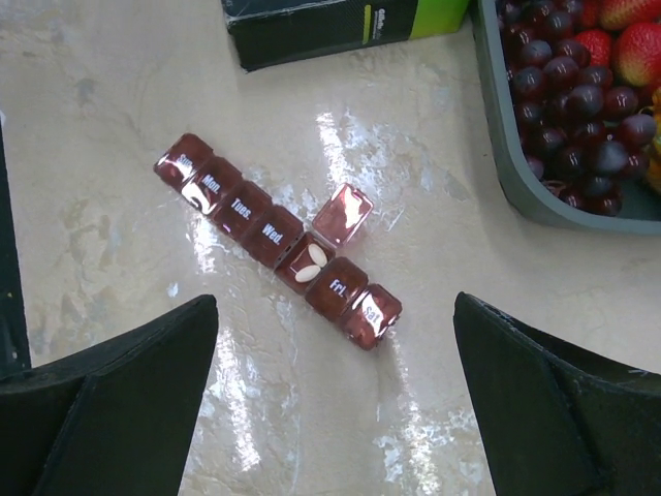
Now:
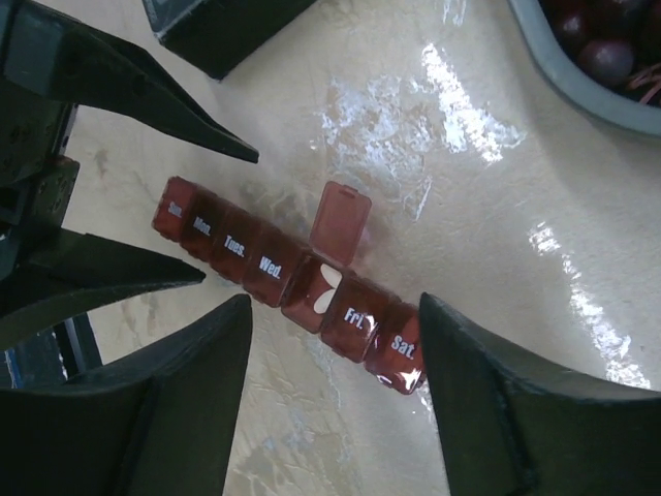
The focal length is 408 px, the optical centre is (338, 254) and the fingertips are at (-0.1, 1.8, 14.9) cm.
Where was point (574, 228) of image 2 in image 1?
[487, 263]
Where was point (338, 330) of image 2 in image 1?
[321, 294]
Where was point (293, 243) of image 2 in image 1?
[297, 220]
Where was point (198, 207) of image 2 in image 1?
[212, 167]
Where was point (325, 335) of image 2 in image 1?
[309, 297]
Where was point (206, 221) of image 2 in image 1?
[216, 181]
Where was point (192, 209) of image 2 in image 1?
[204, 167]
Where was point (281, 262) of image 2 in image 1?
[283, 232]
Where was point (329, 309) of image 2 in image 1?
[316, 278]
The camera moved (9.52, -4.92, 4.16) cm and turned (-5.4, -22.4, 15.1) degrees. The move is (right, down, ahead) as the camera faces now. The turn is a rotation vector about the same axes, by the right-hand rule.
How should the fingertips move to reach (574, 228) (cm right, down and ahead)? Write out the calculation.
Same point in image 1: (487, 263)
Lens distortion: small
Corrected for the turn = (487, 263) rotated by (5.4, 22.4, -15.1) degrees = (702, 146)
Shift in x = 702 − 574 = 128 px
Pixels from centre = 702 − 338 = 364 px
Depth = (focal length × move right − pixels from centre × move ahead) / shift = (408 × 9.52 − 364 × 4.16) / 128 = (3884.16 − 1514.24) / 128 = 2369.92 / 128 = 18.5 cm
Right of the camera = (x − centre x) × depth / focal length = (574 − 338) × 18.5 / 408 = 10.7 cm
Down from the camera = (y − centre y) × depth / focal length = (228 − 254) × 18.5 / 408 = -1.2 cm
Offset = (right, down, depth) − fingertips = (10.7, -1.2, 18.5) − (-0.1, 1.8, 14.9) = (10.8, -3.0, 3.6) cm
Would the fingertips close on that exact spot? no
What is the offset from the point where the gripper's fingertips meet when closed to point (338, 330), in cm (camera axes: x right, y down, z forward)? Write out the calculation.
Same point in image 1: (321, 294)
Lens distortion: small
Corrected for the turn = (321, 294) rotated by (5.4, 22.4, -15.1) degrees = (491, 238)
Shift in x = 491 − 338 = 153 px
Pixels from centre = 491 − 338 = 153 px
Depth = (focal length × move right − pixels from centre × move ahead) / shift = (408 × 9.52 − 153 × 4.16) / 153 = (3884.16 − 636.48) / 153 = 3247.68 / 153 = 21.2 cm
Right of the camera = (x − centre x) × depth / focal length = (338 − 338) × 21.2 / 408 = 0.0 cm
Down from the camera = (y − centre y) × depth / focal length = (330 − 254) × 21.2 / 408 = 3.9 cm
Offset = (right, down, depth) − fingertips = (0.0, 3.9, 21.2) − (-0.1, 1.8, 14.9) = (0.1, 2.1, 6.3) cm
Would the fingertips close on that exact spot? no
